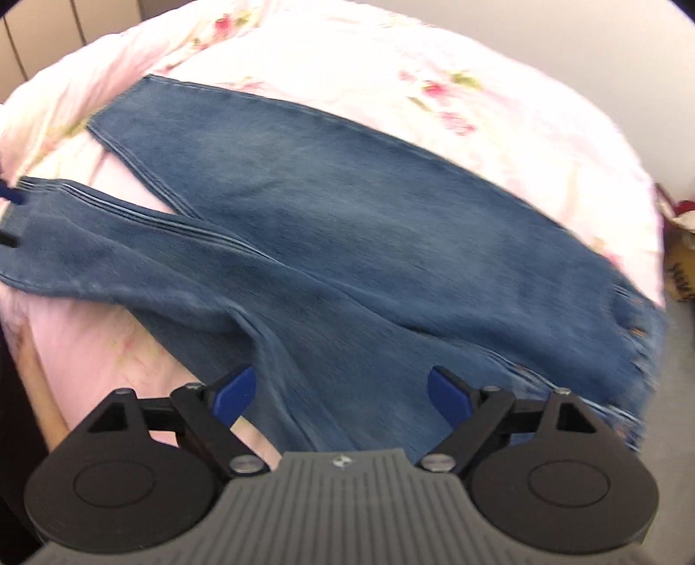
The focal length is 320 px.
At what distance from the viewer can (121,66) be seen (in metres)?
0.41

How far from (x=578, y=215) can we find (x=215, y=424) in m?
0.43

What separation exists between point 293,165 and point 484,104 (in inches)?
13.13

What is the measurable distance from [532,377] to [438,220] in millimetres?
166

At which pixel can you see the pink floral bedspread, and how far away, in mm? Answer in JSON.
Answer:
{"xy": [478, 87], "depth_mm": 442}

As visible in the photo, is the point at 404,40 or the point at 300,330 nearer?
the point at 300,330

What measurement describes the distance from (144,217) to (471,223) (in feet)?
1.14

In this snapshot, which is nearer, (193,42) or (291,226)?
(291,226)

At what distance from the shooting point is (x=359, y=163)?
327 millimetres

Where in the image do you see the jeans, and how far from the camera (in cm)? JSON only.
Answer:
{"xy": [348, 226], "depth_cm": 29.0}

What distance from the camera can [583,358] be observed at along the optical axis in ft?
0.74

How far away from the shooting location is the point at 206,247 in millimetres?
278

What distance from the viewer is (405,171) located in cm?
32.1

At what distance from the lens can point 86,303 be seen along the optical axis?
254mm

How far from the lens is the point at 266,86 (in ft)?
1.40

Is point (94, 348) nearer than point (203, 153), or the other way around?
point (94, 348)

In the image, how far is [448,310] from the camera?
25.5 cm

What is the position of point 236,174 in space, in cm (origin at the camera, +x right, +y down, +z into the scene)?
(-11.9, -12.9, 32.3)

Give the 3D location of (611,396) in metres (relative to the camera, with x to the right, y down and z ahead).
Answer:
(0.241, 0.093, 0.210)
